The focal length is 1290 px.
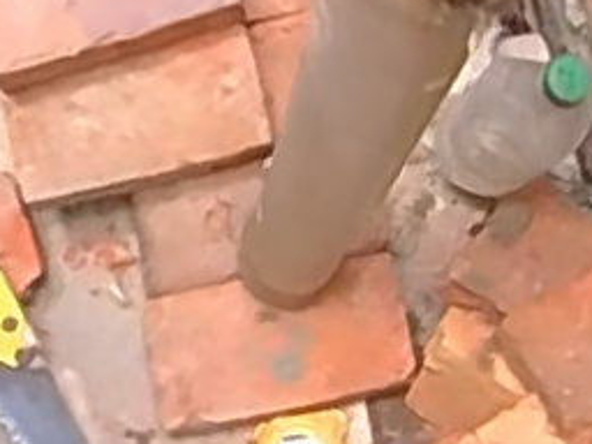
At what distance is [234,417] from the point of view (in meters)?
0.95

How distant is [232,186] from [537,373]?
0.892 ft

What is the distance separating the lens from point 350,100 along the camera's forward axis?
580mm

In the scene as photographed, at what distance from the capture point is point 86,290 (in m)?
1.02

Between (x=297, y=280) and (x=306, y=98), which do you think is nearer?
(x=306, y=98)

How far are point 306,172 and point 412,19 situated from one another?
24.0 centimetres

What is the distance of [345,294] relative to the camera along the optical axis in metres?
0.95

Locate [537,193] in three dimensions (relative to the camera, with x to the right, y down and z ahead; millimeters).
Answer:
(174, -21, 927)

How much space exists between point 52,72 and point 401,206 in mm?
293

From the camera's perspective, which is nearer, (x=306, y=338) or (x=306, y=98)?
(x=306, y=98)

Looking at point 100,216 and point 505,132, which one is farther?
point 100,216

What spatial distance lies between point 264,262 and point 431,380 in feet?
0.59

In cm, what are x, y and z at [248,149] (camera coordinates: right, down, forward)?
(-3.5, -5.3, 95.3)

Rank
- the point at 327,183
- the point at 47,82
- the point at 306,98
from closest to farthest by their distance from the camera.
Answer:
the point at 306,98
the point at 327,183
the point at 47,82

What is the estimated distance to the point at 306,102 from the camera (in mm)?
624

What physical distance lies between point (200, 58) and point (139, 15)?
61mm

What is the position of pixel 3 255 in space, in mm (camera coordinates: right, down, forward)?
(-216, 25, 977)

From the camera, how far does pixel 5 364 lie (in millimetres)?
953

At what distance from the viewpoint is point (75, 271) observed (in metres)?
1.03

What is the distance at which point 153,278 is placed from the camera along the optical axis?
0.97 m

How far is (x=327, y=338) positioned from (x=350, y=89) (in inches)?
15.86

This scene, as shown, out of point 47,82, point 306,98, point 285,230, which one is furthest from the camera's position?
point 47,82

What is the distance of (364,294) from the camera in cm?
94.5
